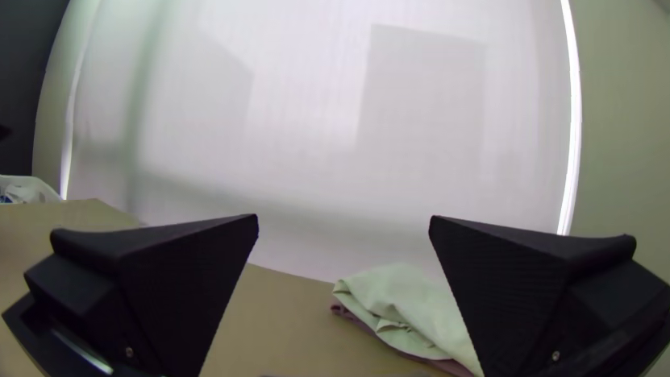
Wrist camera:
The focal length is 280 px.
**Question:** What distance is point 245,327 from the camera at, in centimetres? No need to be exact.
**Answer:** 37 cm

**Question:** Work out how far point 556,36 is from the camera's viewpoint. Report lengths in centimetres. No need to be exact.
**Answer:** 52 cm

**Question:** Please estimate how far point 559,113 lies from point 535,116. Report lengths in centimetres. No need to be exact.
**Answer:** 9 cm

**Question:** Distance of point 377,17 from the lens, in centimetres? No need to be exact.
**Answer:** 60 cm

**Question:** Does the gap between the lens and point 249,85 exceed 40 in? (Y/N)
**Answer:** N

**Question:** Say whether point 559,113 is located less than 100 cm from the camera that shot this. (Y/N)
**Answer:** Y

